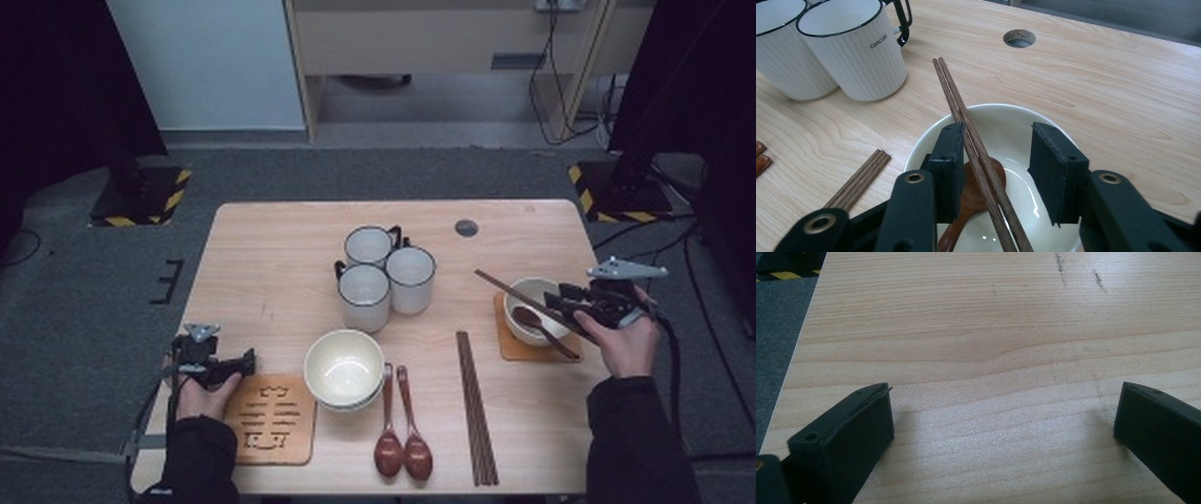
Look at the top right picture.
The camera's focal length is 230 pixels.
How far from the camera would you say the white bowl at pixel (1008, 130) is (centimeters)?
It's 19.1 cm away.

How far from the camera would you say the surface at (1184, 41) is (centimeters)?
It's 123.7 cm away.

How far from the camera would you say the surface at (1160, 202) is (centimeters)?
It's 19.4 cm away.

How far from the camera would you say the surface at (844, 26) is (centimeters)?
It's 27.0 cm away.

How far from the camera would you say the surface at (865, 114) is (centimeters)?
It's 27.7 cm away.

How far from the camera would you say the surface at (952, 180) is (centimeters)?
It's 7.5 cm away.

